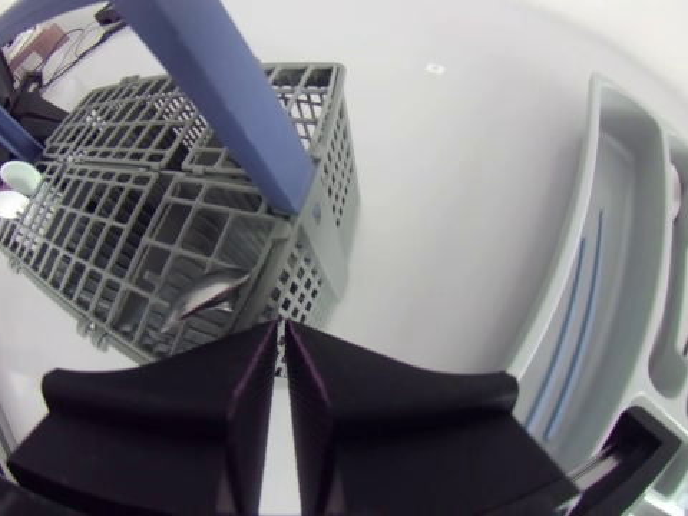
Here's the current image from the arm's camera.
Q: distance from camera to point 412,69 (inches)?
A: Around 12.6 inches.
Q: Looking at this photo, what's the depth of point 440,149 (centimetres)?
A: Estimated at 28.8 centimetres.
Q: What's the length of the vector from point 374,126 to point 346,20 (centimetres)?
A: It's about 19.8 centimetres.
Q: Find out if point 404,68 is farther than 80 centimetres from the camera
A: nope
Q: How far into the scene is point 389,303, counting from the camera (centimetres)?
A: I'd say 25.3 centimetres.
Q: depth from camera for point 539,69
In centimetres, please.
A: Around 31.5 centimetres.
